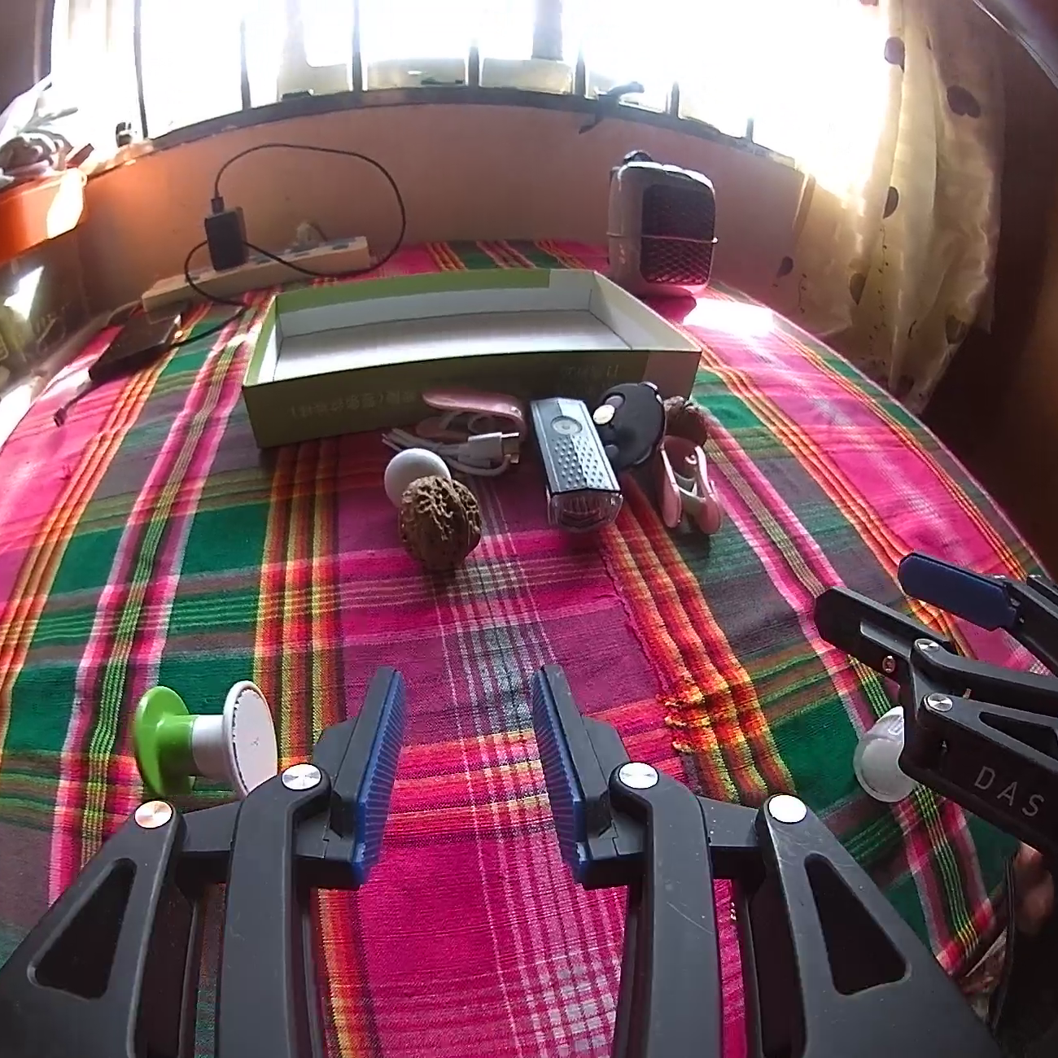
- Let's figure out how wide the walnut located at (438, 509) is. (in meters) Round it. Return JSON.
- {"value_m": 0.03}
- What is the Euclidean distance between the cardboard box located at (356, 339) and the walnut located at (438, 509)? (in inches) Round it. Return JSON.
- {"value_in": 8}
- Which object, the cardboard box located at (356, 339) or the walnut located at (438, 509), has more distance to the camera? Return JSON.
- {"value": "cardboard box"}
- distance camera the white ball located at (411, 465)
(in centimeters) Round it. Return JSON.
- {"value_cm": 19}
